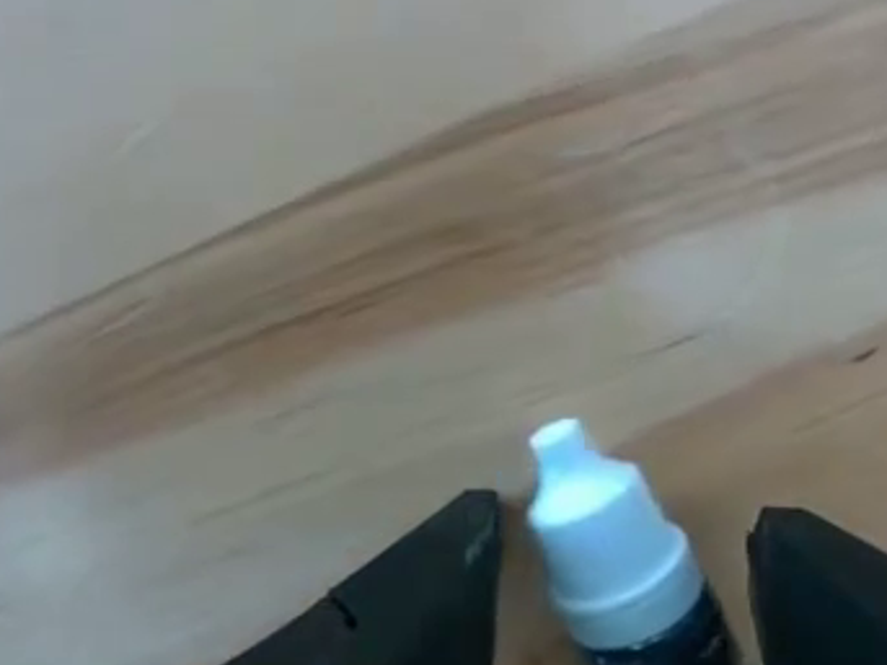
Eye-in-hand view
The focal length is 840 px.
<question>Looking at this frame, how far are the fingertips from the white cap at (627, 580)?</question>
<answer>0.013 m</answer>
